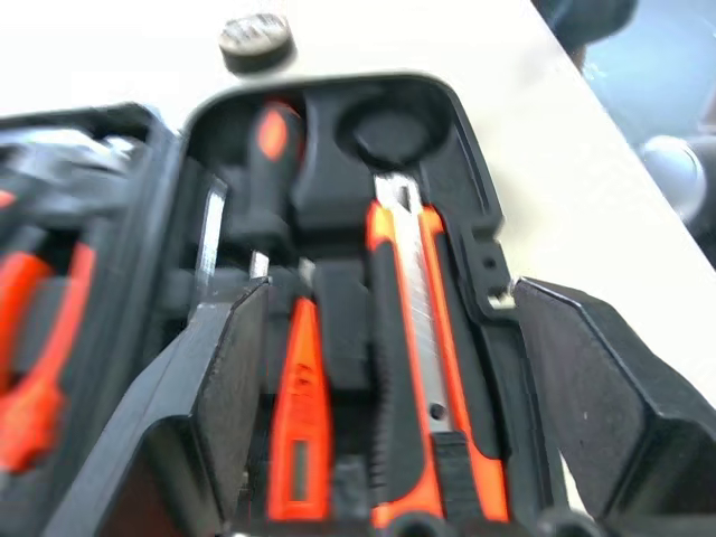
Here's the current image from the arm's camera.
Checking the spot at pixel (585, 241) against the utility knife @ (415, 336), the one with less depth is the utility knife @ (415, 336).
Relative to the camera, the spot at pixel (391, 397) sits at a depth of 136 mm.
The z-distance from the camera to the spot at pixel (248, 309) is 84 mm.
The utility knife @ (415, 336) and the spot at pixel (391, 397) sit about 23 mm from each other.
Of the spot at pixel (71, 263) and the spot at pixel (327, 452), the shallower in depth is the spot at pixel (327, 452).
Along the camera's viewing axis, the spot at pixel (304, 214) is 189 mm out.
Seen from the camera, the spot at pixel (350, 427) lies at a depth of 147 mm.
